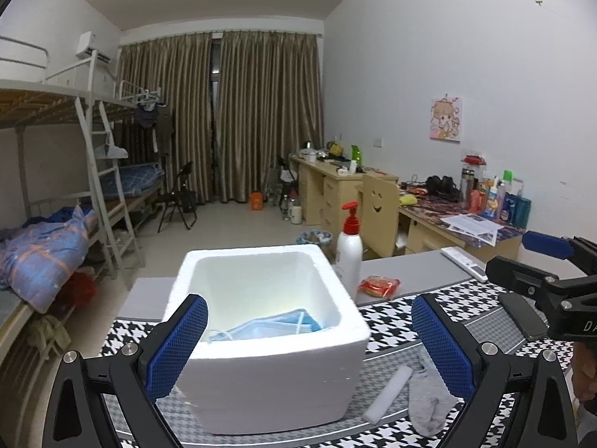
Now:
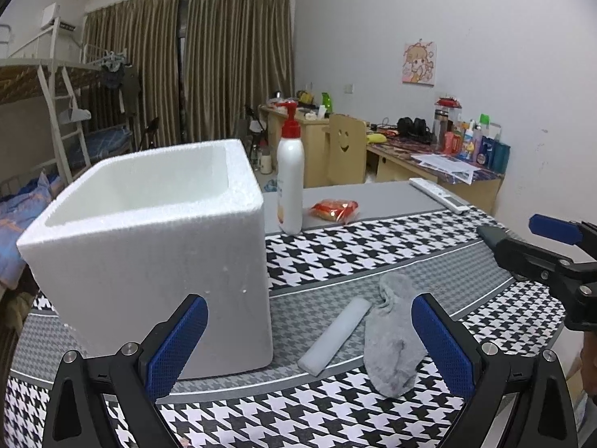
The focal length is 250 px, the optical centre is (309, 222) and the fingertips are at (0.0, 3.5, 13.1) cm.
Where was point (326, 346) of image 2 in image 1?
[381, 403]
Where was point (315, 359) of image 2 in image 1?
[374, 413]
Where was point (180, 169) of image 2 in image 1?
[267, 267]
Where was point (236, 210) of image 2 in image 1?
[357, 338]
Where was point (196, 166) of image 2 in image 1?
[284, 269]
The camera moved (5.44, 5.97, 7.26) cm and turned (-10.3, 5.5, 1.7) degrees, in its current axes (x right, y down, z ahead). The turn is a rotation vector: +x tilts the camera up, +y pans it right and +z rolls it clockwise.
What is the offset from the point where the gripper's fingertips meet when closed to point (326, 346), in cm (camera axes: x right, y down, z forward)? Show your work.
Match in image 1: (381, 403)
Lens distortion: too large to triangulate
Depth ≈ 20.3 cm
Right of the camera ≈ 1.5 cm
Down from the camera ≈ 11.0 cm
Offset = (right, down, depth) - fingertips = (1.5, 11.0, 20.3) - (0.0, 3.5, 13.1) = (1.5, 7.5, 7.2) cm
Between the fingers? no
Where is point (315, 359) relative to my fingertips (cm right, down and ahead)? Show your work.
Match in image 1: (374, 413)
Lens distortion: too large to triangulate
Depth ≈ 19.1 cm
Right of the camera ≈ 0.5 cm
Down from the camera ≈ 11.7 cm
Offset = (right, down, depth) - fingertips = (0.5, 11.7, 19.1) - (0.0, 3.5, 13.1) = (0.5, 8.2, 6.0) cm
Between the fingers? no
